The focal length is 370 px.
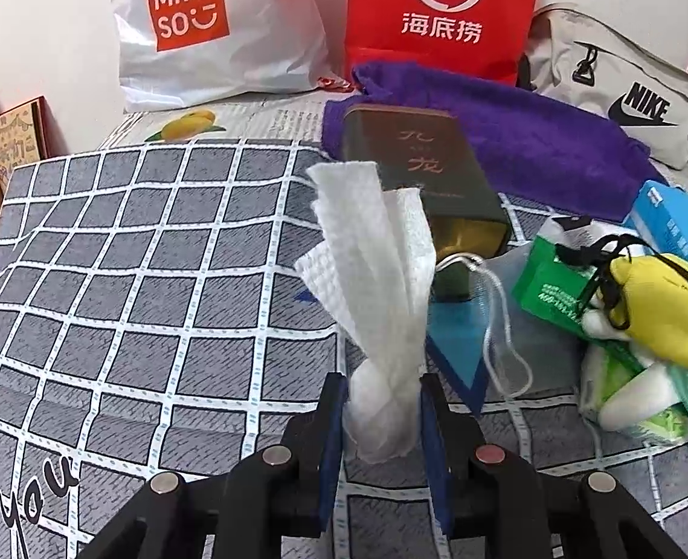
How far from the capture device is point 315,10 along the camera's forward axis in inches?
13.67

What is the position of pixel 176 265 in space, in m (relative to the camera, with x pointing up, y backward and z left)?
(0.009, -0.211, 0.103)

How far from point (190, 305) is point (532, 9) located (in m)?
0.48

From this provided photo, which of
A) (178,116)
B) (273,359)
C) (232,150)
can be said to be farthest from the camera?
(178,116)

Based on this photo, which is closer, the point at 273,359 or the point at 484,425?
the point at 484,425

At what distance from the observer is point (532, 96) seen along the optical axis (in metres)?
0.38

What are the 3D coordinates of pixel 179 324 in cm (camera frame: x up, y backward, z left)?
(-2.3, -18.5, 8.9)

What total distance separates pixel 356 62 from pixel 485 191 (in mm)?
330

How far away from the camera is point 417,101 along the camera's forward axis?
15.03 inches

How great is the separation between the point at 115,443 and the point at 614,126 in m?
0.58

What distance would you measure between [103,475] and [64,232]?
0.639 ft

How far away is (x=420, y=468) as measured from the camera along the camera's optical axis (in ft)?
0.46

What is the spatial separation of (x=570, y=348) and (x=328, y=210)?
164mm

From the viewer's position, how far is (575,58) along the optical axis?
36.2 cm

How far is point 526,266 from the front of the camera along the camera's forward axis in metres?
0.17

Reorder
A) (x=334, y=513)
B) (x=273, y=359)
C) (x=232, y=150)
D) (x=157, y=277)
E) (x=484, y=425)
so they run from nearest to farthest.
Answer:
(x=334, y=513) < (x=484, y=425) < (x=273, y=359) < (x=157, y=277) < (x=232, y=150)

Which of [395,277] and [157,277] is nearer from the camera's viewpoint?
[395,277]

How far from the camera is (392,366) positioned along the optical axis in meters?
0.10

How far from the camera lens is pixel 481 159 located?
0.842 ft

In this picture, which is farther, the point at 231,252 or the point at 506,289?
the point at 231,252

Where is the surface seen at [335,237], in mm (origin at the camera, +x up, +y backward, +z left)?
(10, -90, 2)

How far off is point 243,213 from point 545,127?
0.36 m

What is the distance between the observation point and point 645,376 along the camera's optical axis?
122mm
